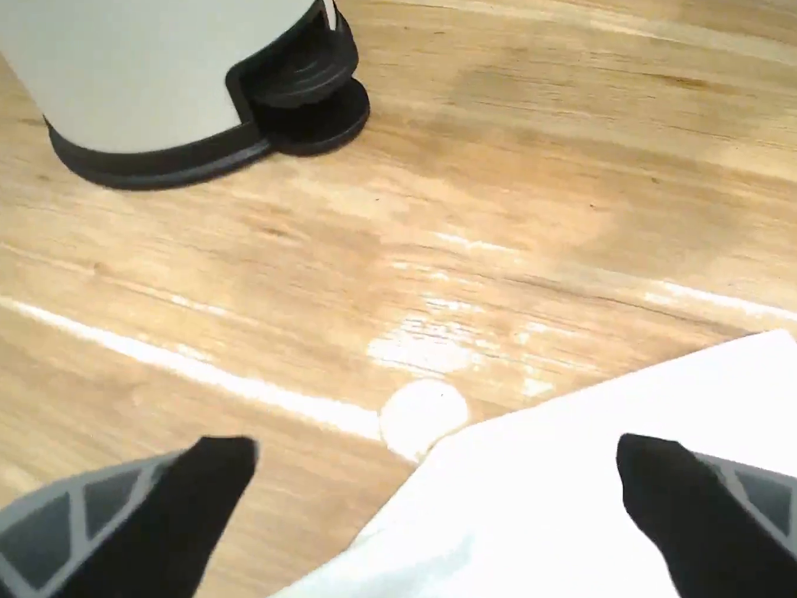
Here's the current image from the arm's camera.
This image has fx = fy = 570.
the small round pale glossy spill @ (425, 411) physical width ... 1.3 inches
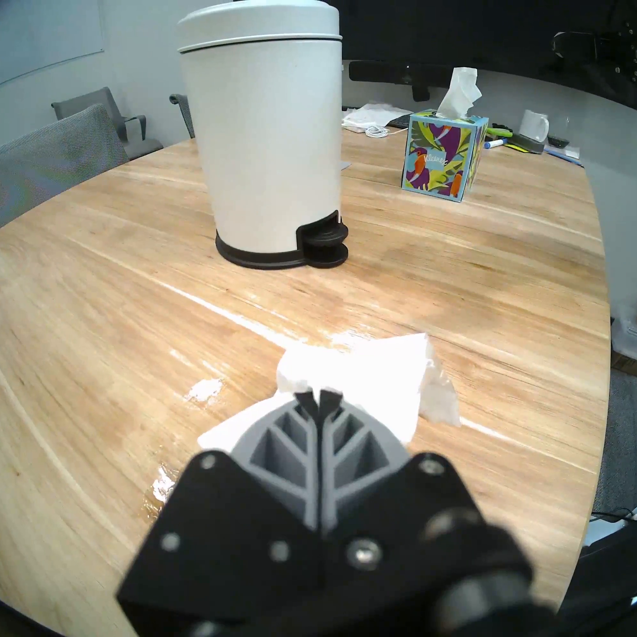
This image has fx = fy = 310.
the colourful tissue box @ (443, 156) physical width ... 4.8 inches
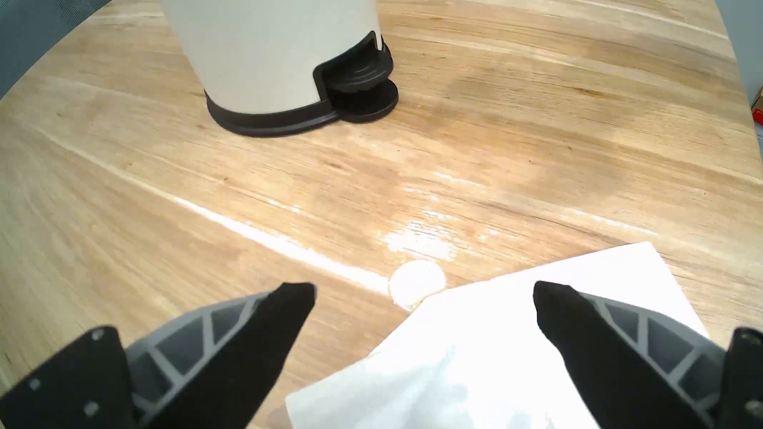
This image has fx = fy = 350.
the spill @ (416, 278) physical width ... 1.3 inches
